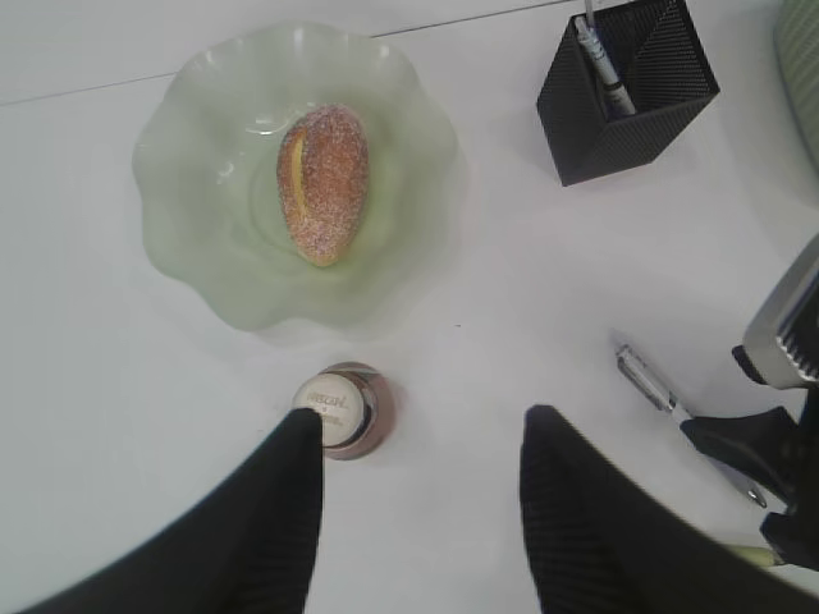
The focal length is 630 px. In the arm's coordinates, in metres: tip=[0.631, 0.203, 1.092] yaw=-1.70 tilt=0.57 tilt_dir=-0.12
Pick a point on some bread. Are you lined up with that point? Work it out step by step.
Bread: at (323, 169)
Where the gripper would land: (417, 426)
Offset right in the image ≈ -0.062 m
Offset up in the image ≈ 0.165 m
Image right, in the arm's axes = (cos(yaw), sin(yaw)) = (cos(-1.70), sin(-1.70)) = (-0.129, -0.992)
Image up, in the arm's axes = (-sin(yaw), cos(yaw)) = (0.992, -0.129)
Move = offset right · image right + offset up · image up = -0.062 · (-0.129, -0.992) + 0.165 · (0.992, -0.129) = (0.172, 0.040) m
Goal = tip + move = (0.631, 0.203) + (0.172, 0.040) = (0.803, 0.243) m
Distance to move = √(0.172² + 0.040²) = 0.177 m
Lined up (within 0.02 m)? 0.177 ≥ 0.02, so no
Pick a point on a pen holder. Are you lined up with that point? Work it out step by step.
Pen holder: at (649, 39)
Where the gripper would land: (417, 426)
Offset right in the image ≈ 0.159 m
Offset up in the image ≈ 0.262 m
Image right, in the arm's axes = (cos(yaw), sin(yaw)) = (cos(-1.70), sin(-1.70)) = (-0.129, -0.992)
Image up, in the arm's axes = (-sin(yaw), cos(yaw)) = (0.992, -0.129)
Move = offset right · image right + offset up · image up = 0.159 · (-0.129, -0.992) + 0.262 · (0.992, -0.129) = (0.239, -0.192) m
Goal = tip + move = (0.631, 0.203) + (0.239, -0.192) = (0.870, 0.011) m
Distance to move = √(0.239² + (-0.192)²) = 0.307 m
Lined up (within 0.02 m)? 0.307 ≥ 0.02, so no
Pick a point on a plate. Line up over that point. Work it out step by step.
Plate: at (206, 152)
Where the gripper would land: (417, 426)
Offset right in the image ≈ -0.155 m
Offset up in the image ≈ 0.196 m
Image right, in the arm's axes = (cos(yaw), sin(yaw)) = (cos(-1.70), sin(-1.70)) = (-0.129, -0.992)
Image up, in the arm's axes = (-sin(yaw), cos(yaw)) = (0.992, -0.129)
Move = offset right · image right + offset up · image up = -0.155 · (-0.129, -0.992) + 0.196 · (0.992, -0.129) = (0.214, 0.128) m
Goal = tip + move = (0.631, 0.203) + (0.214, 0.128) = (0.845, 0.331) m
Distance to move = √(0.214² + 0.128²) = 0.249 m
Already lined up (within 0.02 m)? 0.249 ≥ 0.02, so no
